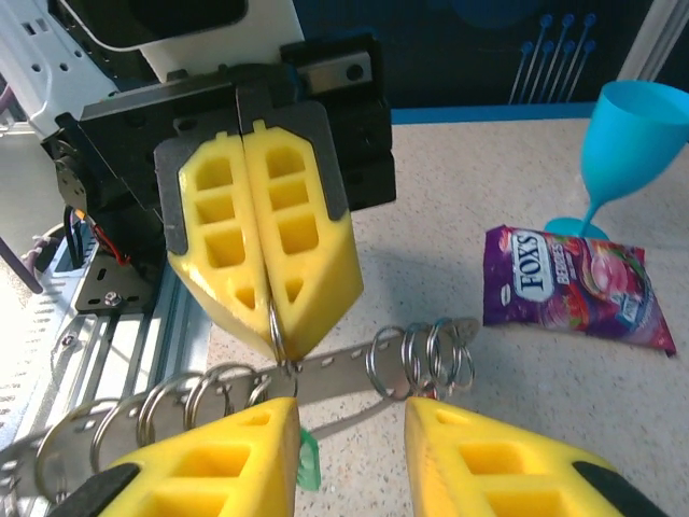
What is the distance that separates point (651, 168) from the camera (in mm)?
370

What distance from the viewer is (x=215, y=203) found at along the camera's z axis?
0.12m

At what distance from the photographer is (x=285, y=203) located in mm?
120

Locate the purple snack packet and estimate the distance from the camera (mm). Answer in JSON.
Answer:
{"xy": [581, 289], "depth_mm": 390}

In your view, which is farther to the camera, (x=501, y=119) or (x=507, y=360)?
(x=501, y=119)

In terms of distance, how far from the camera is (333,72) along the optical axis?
143 mm

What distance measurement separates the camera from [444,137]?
0.64m

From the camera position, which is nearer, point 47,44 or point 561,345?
point 47,44

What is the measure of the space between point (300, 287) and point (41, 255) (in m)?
0.45

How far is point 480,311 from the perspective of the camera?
407mm

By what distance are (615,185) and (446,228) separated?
6.77 inches

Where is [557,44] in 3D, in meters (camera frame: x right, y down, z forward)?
(0.346, -0.357, 0.683)

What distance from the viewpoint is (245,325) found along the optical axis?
0.11 m

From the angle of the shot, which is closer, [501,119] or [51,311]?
[51,311]

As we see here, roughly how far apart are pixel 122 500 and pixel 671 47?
907 millimetres

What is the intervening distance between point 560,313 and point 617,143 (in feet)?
0.52

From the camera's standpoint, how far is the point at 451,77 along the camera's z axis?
2.296 feet

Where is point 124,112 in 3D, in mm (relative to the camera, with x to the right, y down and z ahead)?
(-70, -47, 131)
